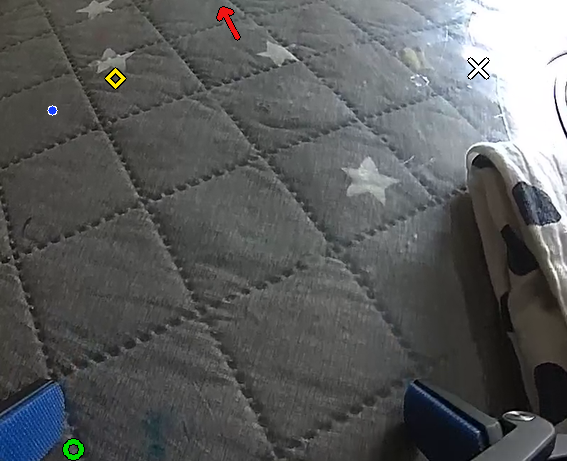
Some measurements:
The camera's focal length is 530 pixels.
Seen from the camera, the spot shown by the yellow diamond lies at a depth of 0.253 meters.
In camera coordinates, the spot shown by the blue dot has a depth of 0.235 meters.
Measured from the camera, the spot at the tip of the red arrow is 0.304 meters away.
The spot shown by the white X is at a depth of 0.289 meters.
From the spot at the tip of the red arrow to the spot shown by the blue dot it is 0.128 meters.
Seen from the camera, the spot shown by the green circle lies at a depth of 0.139 meters.
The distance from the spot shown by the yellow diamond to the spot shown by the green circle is 0.184 meters.
